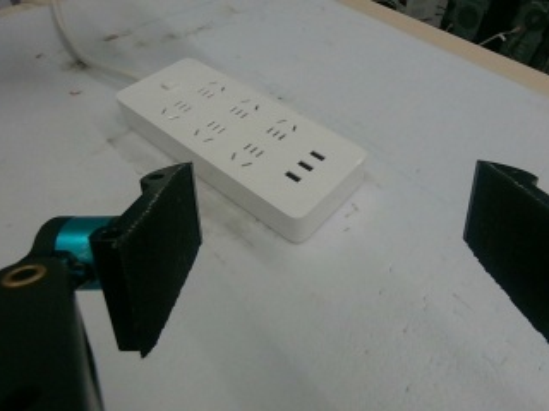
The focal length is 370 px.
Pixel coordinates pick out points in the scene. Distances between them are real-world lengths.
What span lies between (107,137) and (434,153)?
29.2 centimetres

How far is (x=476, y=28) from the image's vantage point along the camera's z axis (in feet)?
4.698

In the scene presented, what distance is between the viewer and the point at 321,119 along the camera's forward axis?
1.153ft

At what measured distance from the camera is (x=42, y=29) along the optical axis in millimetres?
483

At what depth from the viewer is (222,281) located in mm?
249

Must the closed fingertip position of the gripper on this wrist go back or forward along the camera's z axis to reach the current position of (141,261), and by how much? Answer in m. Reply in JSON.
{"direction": "back", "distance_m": 0.031}

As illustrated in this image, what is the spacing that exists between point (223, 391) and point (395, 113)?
0.924ft

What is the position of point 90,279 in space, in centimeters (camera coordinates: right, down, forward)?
(-3.9, 1.6, 8.3)

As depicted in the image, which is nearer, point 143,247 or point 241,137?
point 143,247

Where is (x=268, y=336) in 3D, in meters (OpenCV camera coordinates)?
(-0.003, 0.078, 0.224)

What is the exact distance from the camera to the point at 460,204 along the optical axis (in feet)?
0.918

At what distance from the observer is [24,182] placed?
0.315 metres

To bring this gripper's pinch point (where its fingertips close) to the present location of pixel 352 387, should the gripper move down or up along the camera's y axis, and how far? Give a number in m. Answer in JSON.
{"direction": "down", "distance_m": 0.095}

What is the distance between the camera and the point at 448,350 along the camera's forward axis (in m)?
0.212

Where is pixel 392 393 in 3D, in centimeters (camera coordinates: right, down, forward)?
(6.5, 10.3, 20.0)

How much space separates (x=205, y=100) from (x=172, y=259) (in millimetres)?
256

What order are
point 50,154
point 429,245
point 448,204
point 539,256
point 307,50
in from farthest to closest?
point 307,50 > point 50,154 > point 448,204 > point 429,245 > point 539,256

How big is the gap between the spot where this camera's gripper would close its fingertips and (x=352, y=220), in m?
0.169

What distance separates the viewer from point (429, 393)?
0.650 ft

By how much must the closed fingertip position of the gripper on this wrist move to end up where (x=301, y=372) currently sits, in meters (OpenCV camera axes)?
(-0.002, 0.088, 0.099)

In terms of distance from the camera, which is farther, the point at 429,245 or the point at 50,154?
the point at 50,154

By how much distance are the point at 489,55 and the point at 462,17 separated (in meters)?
1.319

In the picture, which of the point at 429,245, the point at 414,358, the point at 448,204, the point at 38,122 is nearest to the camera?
the point at 414,358

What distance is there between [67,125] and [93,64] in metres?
0.101

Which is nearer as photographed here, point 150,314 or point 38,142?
point 150,314

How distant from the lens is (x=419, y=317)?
0.739 ft

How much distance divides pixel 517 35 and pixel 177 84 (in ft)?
5.204
